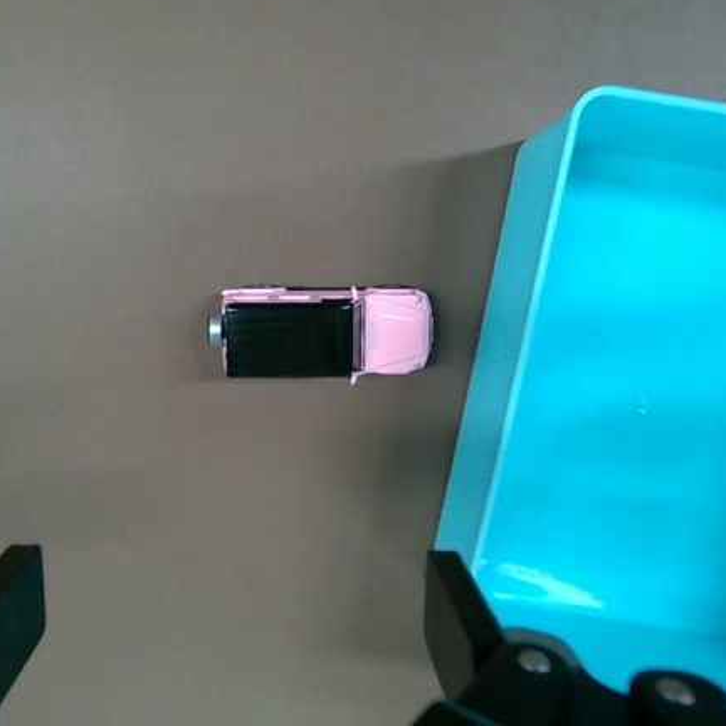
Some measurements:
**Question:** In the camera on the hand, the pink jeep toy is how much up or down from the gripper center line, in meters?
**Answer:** up by 0.032 metres

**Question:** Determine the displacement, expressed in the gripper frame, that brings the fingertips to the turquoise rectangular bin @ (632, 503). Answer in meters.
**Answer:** right by 0.240 metres, then down by 0.085 metres, then forward by 0.245 metres

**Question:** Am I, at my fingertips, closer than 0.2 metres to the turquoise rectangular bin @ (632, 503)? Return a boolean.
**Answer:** false

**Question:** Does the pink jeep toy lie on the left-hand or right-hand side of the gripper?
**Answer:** right

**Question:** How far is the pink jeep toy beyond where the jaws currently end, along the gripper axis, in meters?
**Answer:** roughly 0.206 metres

